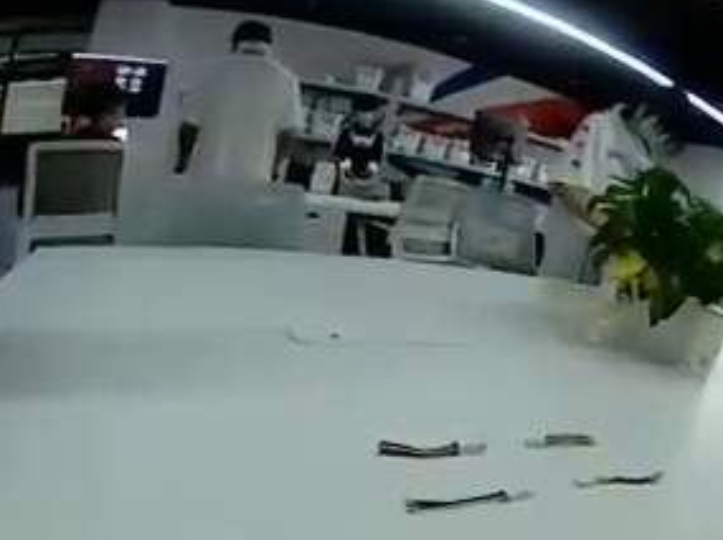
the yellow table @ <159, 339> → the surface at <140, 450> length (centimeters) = not found
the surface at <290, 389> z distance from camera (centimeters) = 48.9
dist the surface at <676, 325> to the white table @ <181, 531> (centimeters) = 78.9
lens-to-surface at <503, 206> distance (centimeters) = 299.9
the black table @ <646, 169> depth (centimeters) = not in this picture
